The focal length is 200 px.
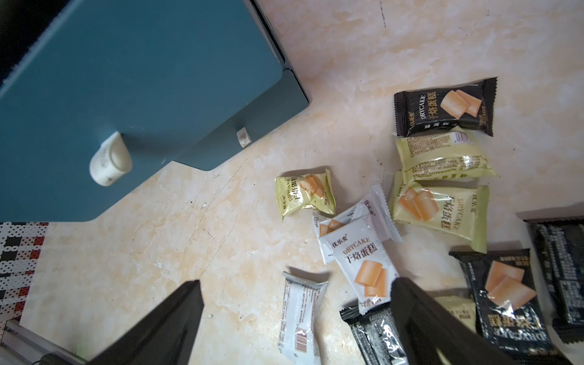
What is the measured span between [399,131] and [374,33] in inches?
5.76

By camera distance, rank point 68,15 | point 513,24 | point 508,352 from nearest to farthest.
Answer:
point 68,15 → point 508,352 → point 513,24

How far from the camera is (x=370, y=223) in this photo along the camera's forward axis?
19.6cm

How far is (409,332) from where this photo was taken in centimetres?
8.4

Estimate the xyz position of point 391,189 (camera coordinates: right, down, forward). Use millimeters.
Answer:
(108, 10, 224)

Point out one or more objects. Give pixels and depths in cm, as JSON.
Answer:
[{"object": "cookies", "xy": [366, 264], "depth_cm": 19.3}, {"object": "beige table", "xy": [189, 236], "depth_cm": 31.9}]

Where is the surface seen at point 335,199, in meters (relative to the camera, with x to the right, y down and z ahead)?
(0.051, 0.022, 0.246)

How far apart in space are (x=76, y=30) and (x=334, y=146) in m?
0.23

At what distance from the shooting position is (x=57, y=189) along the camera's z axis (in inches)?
4.91

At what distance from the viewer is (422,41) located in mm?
248

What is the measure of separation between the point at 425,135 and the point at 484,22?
0.14m

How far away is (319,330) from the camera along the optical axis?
222 mm

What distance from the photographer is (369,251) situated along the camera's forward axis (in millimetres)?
192

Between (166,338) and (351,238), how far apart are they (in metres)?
0.16

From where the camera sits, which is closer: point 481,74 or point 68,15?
point 68,15

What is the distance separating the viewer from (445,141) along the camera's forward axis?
18.9cm

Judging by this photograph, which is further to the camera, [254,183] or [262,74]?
[254,183]

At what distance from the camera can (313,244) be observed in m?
0.24
